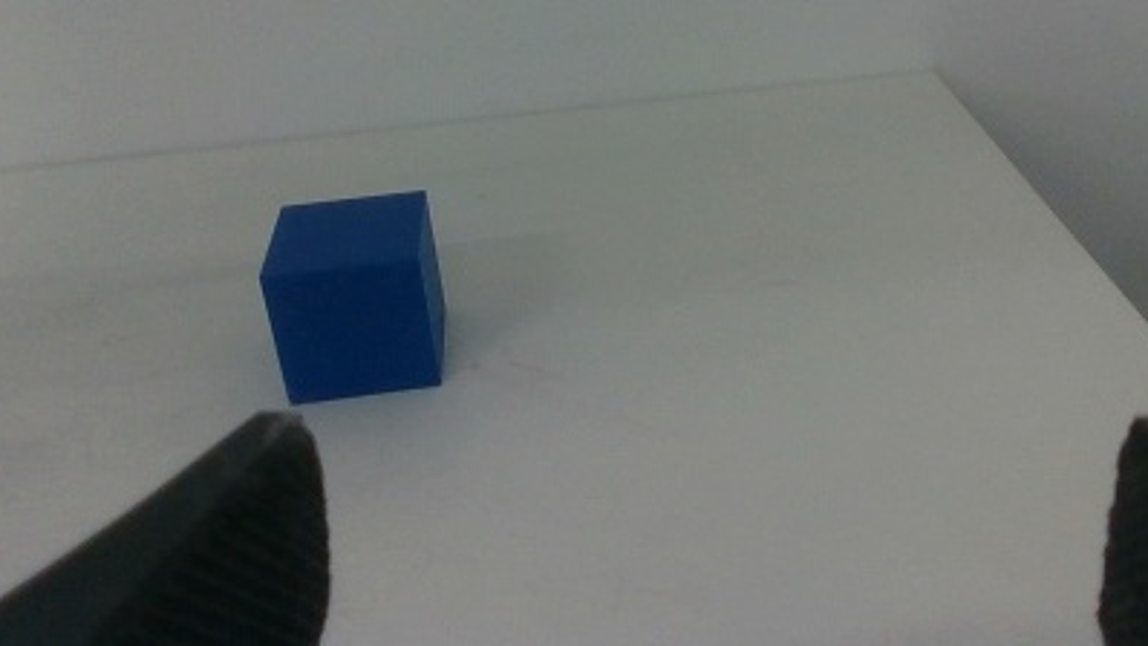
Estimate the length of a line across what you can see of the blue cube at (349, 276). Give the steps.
Physical span ≈ 6.9 cm
Opposite edges: (340, 199), (364, 394)
Span in pixels = √((364 - 340)² + (394 - 199)²) = 196 px
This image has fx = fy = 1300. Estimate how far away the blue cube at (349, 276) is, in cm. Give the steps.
Distance = focal length × physical span / span in pixels = 1300 × 6.9 / 196 = 45.8 cm
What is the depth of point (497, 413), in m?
0.44
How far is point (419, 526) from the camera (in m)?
0.39
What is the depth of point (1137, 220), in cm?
73.1
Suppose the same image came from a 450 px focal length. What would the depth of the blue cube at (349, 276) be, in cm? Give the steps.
Distance = focal length × physical span / span in pixels = 450 × 6.9 / 196 = 15.8 cm
